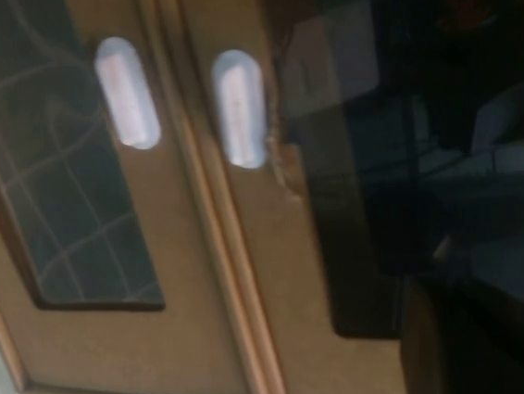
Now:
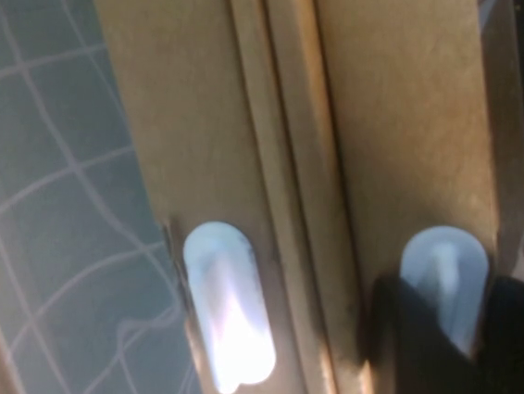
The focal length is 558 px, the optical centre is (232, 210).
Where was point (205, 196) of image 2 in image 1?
[109, 17]
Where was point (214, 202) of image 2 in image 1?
[115, 20]
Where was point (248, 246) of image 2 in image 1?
[134, 50]
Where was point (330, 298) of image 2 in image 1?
[185, 76]
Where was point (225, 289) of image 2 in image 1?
[124, 76]
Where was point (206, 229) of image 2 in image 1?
[111, 38]
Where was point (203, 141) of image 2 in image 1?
out of view
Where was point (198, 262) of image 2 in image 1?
[107, 59]
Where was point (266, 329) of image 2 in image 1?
[151, 106]
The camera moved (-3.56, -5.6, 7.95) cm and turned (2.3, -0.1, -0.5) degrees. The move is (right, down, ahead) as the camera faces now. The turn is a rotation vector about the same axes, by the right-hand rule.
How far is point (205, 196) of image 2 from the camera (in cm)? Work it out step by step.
Same point in image 1: (109, 17)
Lens distortion: small
Corrected for the turn = (109, 17) rotated by (-2.3, 0.1, 0.5) degrees = (113, 41)
Parallax in y = 41 − 196 = -155 px
Pixels from centre = 41 − 210 = -169 px
Depth = (focal length × move down − pixels from centre × move ahead) ÷ parallax = (558 × (-5.6) − (-169) × 7.95) ÷ (-155) = (-3124.8 − (-1343.55)) ÷ (-155) = -1781.25 ÷ (-155) = 11.5 cm
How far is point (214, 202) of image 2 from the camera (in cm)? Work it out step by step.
Same point in image 1: (115, 20)
Lens distortion: small
Corrected for the turn = (115, 20) rotated by (-2.3, 0.1, 0.5) degrees = (119, 44)
Parallax in y = 44 − 202 = -158 px
Pixels from centre = 44 − 210 = -166 px
Depth = (focal length × move down − pixels from centre × move ahead) ÷ parallax = (558 × (-5.6) − (-166) × 7.95) ÷ (-158) = (-3124.8 − (-1319.7)) ÷ (-158) = -1805.1 ÷ (-158) = 11.4 cm
